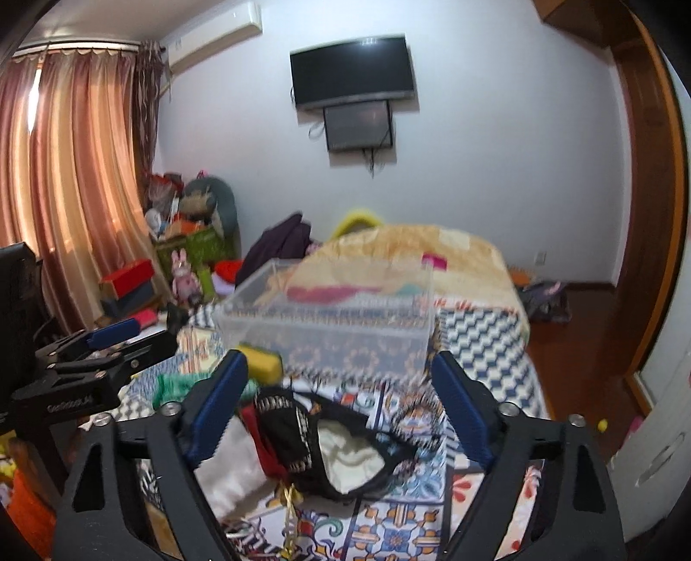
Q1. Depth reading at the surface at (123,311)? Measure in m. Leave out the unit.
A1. 0.90

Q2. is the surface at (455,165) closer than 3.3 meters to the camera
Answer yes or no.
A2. Yes.

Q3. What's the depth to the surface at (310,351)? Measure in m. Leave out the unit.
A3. 0.28

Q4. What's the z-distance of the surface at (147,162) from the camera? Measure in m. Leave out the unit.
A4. 1.60

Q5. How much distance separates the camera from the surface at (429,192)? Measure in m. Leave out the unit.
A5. 1.49

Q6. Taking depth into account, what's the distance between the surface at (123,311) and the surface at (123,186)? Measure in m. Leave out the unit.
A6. 1.08

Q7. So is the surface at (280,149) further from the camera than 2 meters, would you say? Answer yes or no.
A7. No.

